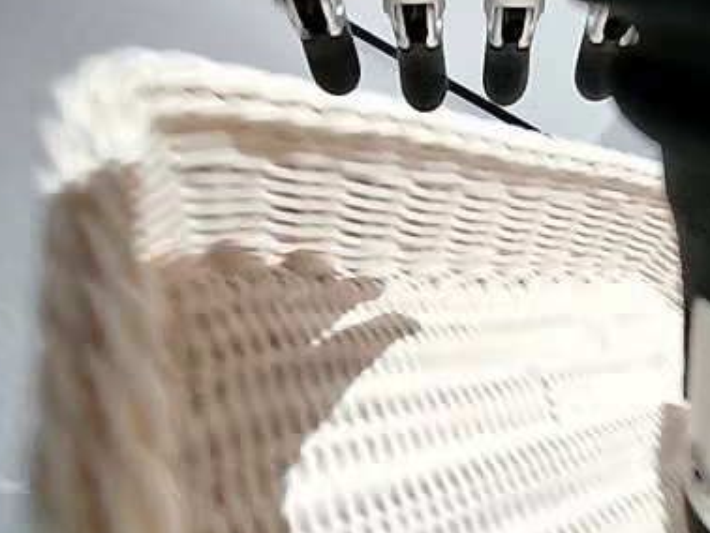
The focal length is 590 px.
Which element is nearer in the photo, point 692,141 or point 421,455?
point 692,141

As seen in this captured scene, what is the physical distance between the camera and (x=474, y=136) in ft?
0.698

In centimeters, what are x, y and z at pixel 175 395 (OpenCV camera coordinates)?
(-4.9, 3.6, 17.4)

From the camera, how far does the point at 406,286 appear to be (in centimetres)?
24.0

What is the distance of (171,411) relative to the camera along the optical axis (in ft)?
0.543

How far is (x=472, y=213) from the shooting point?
0.236 m

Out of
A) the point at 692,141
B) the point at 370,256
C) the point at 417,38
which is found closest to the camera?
the point at 692,141

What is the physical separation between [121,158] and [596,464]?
194 millimetres

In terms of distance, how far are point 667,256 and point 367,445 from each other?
207mm

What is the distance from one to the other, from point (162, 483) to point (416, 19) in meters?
0.124

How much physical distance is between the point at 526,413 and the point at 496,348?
29 millimetres

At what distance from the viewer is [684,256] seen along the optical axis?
0.061m

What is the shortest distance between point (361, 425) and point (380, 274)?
0.223 feet

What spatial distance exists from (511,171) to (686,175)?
7.06 inches

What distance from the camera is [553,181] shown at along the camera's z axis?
23.9 cm

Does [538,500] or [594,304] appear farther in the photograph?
[594,304]

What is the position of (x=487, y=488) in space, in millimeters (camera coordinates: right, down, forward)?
(44, 75, 194)

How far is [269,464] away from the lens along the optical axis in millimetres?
171

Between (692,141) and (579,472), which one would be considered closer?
(692,141)

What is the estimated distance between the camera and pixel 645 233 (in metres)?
0.282

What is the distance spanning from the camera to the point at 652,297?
308 mm

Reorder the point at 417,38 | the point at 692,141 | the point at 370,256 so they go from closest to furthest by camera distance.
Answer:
1. the point at 692,141
2. the point at 417,38
3. the point at 370,256

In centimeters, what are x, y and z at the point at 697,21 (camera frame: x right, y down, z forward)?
(2.9, -2.1, 4.6)
